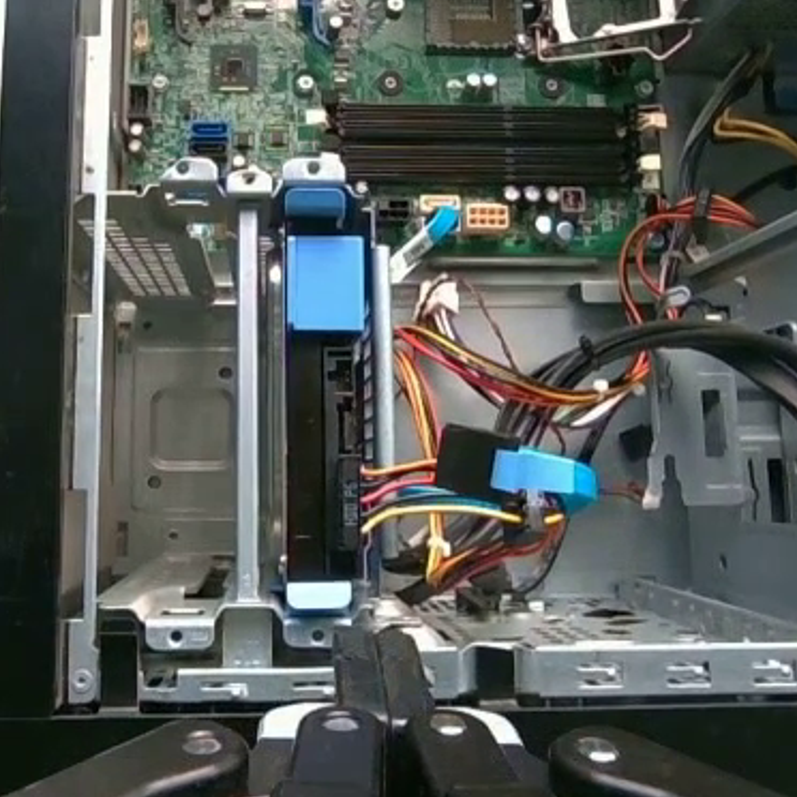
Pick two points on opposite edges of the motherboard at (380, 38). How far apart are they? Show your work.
Real size ≈ 20.0 cm
Edge pixels: (129, 38), (558, 38)
Size in pixels = 558 - 129 = 429 px
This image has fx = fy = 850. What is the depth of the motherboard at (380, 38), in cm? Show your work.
Depth = focal length · real size / size in pixels = 850 · 20.0 / 429 = 39.6 cm
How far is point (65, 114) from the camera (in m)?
0.22
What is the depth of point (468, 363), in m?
0.32
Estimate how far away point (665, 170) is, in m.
0.40
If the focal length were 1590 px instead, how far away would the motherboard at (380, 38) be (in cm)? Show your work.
Depth = focal length · real size / size in pixels = 1590 · 20.0 / 429 = 74.1 cm
